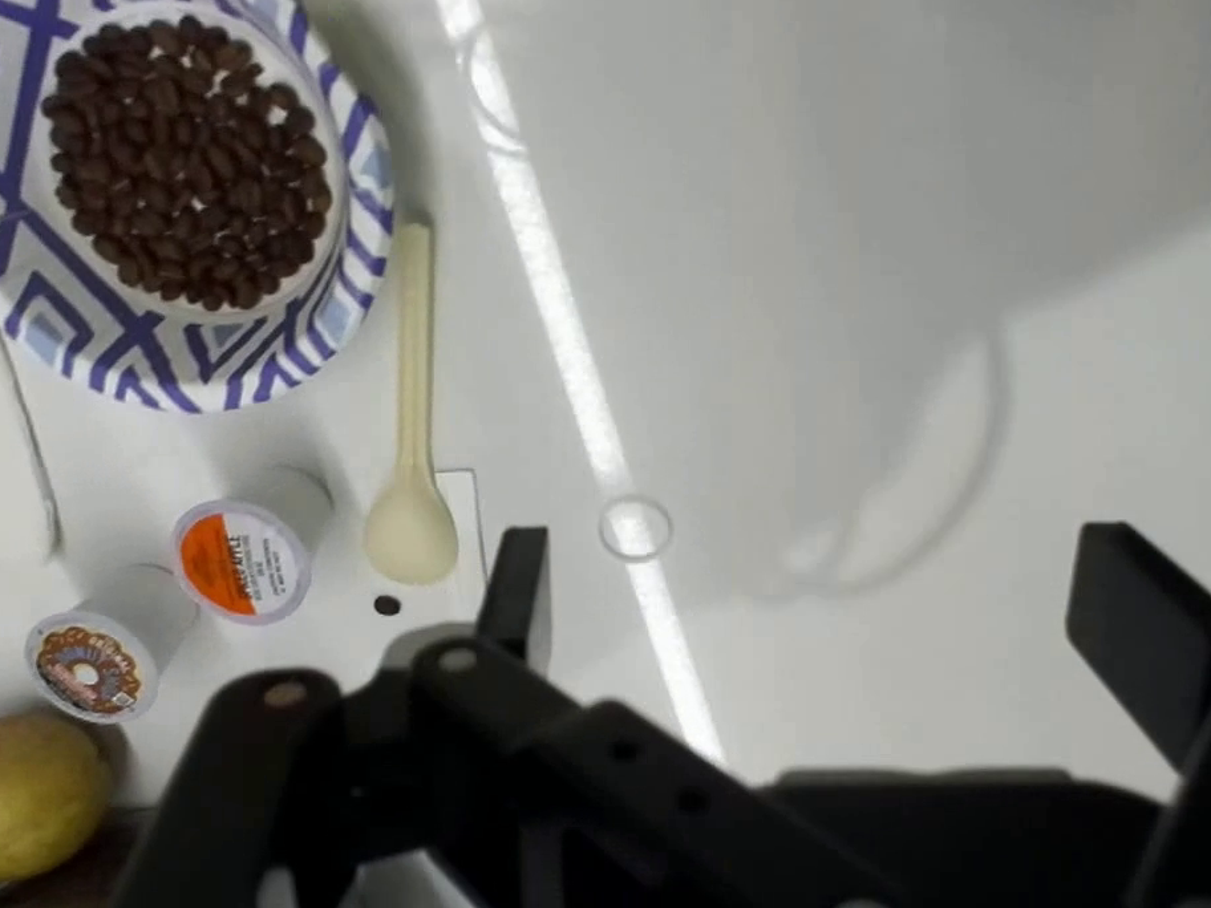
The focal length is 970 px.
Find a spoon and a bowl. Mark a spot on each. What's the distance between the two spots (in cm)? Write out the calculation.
Spoon: pixel (413, 417), depth ≈ 35.8 cm
Bowl: pixel (20, 255), depth ≈ 32.8 cm
Offset in the image plane ≈ 13.7 cm
Depth offset = 35.8 − 32.8 = 3.0 cm
Straight-line distance = √(offset in the image plane² + depth offset²) = √(13.7² + 3.0²) = 14.0 cm
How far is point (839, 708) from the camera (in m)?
0.40
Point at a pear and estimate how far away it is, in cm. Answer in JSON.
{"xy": [20, 794], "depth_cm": 39.4}
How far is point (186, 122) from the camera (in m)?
0.32
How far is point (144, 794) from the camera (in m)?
0.45
